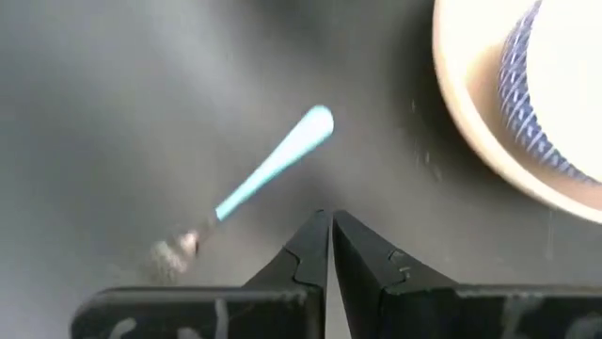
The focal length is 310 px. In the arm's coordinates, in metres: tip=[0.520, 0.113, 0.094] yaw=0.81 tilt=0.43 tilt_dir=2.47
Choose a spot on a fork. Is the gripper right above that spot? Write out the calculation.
Fork: at (254, 184)
Going straight down, the gripper lands at: (325, 213)
Error right in the image: about -0.045 m
Error up in the image: about 0.018 m
Image right, in the arm's axes = (cos(yaw), sin(yaw)) = (cos(0.81), sin(0.81)) = (0.689, 0.724)
Image up, in the arm's axes = (-sin(yaw), cos(yaw)) = (-0.724, 0.689)
Move = error right * image right + error up * image up = -0.045 * (0.689, 0.724) + 0.018 * (-0.724, 0.689) = (-0.044, -0.020) m
Goal = tip + move = (0.520, 0.113) + (-0.044, -0.020) = (0.476, 0.093) m
Length of the move = sqrt((-0.044)^2 + (-0.020)^2) = 0.048 m
Lined up (within 0.02 m)? 0.048 >= 0.02, so no
